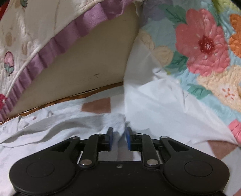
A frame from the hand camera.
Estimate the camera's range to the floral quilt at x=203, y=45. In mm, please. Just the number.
189

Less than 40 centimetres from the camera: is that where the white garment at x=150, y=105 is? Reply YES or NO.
YES.

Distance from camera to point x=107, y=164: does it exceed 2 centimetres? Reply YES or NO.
YES.

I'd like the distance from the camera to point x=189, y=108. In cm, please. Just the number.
15.3

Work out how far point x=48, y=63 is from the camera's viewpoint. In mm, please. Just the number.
249

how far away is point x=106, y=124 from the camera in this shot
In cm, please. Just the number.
16.4

